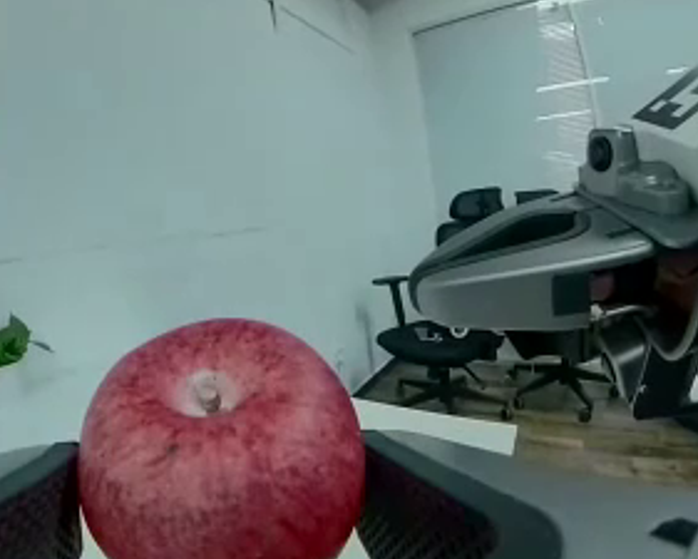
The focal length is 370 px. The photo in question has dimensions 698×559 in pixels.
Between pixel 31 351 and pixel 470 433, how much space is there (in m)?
0.888

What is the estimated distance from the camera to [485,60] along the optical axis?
243.5 centimetres

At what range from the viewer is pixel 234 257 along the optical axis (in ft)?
4.200

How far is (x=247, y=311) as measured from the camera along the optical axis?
1348 mm

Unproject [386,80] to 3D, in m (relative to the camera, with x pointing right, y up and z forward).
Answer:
(0.342, 1.450, 2.682)

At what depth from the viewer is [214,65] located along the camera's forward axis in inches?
46.12

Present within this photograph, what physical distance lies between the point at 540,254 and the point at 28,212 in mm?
923

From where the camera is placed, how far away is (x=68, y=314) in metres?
0.728

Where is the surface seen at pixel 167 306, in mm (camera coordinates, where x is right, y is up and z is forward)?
(-524, -87, 1012)

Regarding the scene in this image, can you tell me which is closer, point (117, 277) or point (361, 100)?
point (117, 277)

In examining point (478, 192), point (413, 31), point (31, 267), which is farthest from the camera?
point (413, 31)

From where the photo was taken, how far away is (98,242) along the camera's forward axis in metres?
0.798

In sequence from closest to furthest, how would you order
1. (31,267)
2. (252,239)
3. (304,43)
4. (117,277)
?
(31,267)
(117,277)
(252,239)
(304,43)

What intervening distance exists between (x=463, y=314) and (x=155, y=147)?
1.068 meters

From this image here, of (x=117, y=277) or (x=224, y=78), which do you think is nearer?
(x=117, y=277)

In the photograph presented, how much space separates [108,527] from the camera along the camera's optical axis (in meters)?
0.054

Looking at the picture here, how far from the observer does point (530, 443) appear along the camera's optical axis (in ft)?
5.699

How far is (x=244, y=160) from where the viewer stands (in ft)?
4.331

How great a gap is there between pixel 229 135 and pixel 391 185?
1682 millimetres

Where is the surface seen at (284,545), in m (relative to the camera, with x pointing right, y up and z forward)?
(-0.008, -0.048, 0.060)

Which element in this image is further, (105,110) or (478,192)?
(478,192)

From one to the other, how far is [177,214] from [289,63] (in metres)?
1.035

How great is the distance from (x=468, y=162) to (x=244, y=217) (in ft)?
6.169
